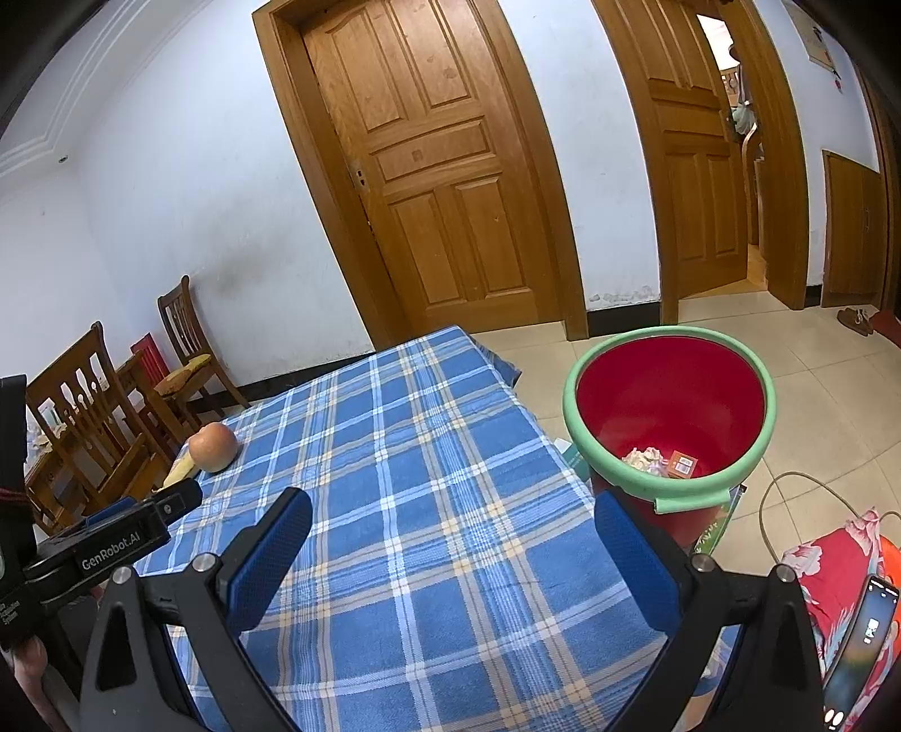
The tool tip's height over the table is 11.7 cm.
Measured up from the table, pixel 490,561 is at 0.0 cm.
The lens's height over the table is 21.6 cm.
